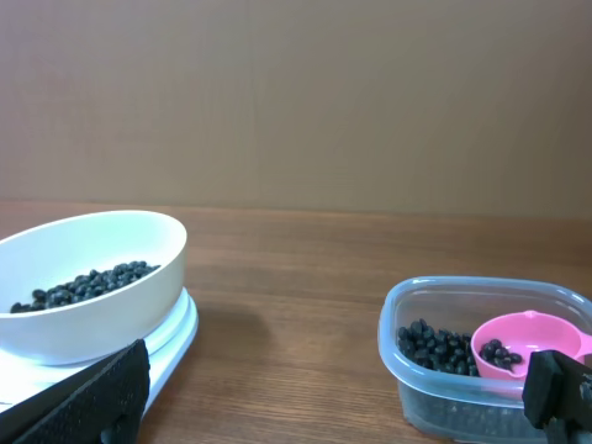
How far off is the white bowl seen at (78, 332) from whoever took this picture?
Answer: 0.266 metres
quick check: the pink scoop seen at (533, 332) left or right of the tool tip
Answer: right
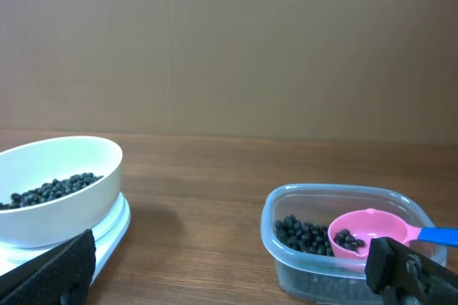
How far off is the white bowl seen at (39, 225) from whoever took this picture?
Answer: 0.264 metres
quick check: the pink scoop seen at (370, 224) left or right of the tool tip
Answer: right
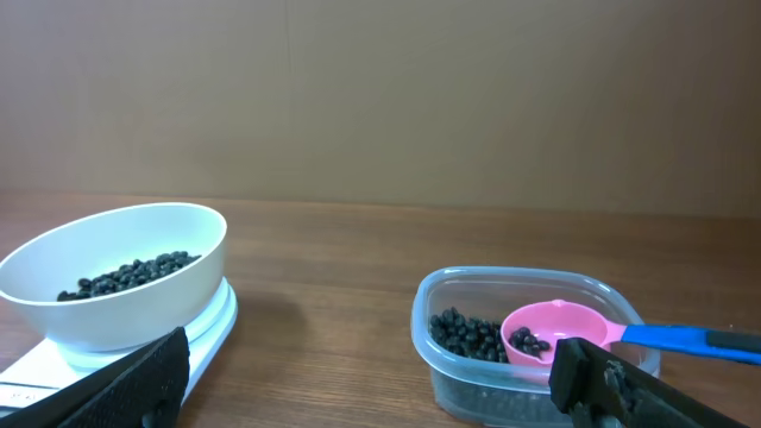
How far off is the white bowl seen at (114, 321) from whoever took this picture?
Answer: 0.265 metres
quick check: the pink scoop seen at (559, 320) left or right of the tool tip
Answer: right
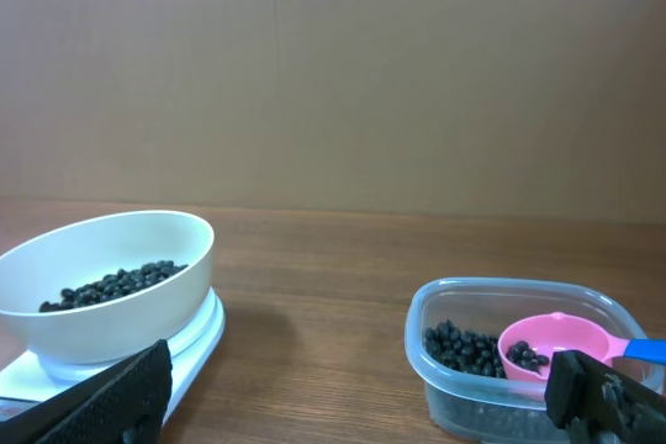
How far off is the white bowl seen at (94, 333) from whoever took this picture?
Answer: 0.264 metres
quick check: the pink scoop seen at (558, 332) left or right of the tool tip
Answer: right
